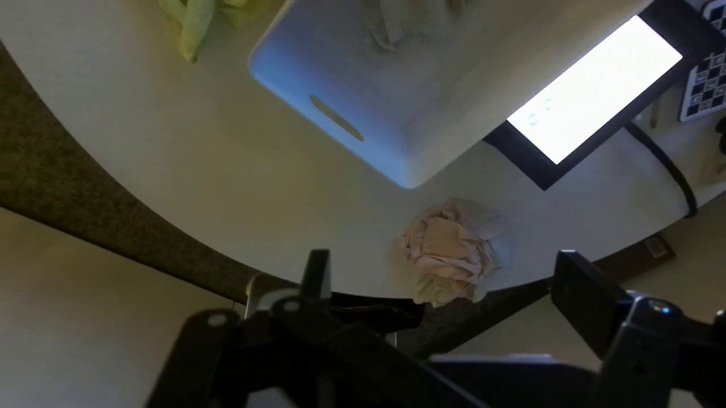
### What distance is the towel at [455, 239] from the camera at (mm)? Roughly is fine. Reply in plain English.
The depth is 855 millimeters.

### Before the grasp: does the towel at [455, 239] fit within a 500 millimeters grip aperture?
Yes.

